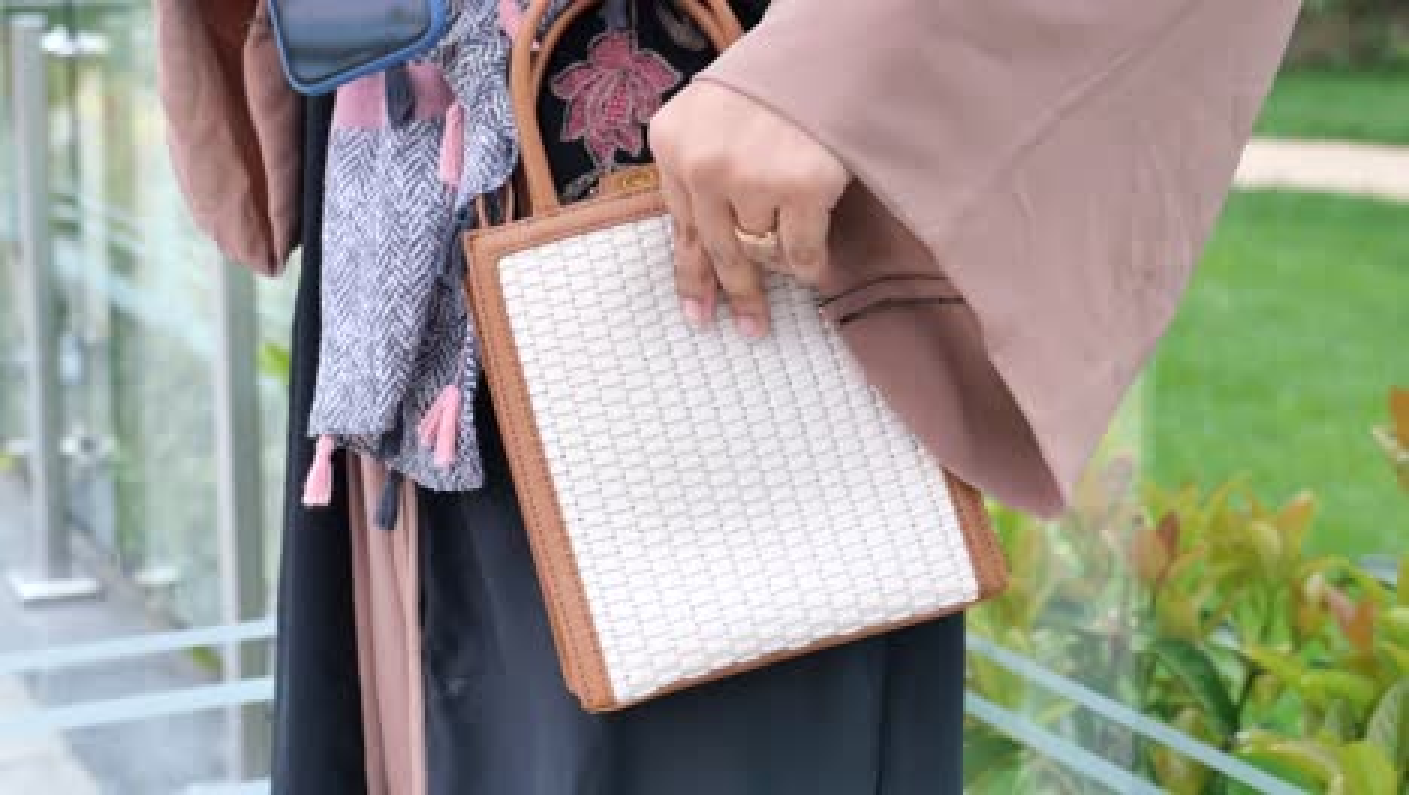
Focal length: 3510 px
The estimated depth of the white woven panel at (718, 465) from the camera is 5.8 feet.
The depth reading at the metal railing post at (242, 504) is 13.4 feet.
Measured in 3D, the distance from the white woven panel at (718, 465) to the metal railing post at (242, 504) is 7.8 feet.
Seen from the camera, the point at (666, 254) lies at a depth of 5.7 feet.
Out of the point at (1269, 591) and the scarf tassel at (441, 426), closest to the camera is the scarf tassel at (441, 426).
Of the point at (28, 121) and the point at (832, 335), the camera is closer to the point at (832, 335).
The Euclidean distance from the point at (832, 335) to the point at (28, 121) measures 9.9 feet.
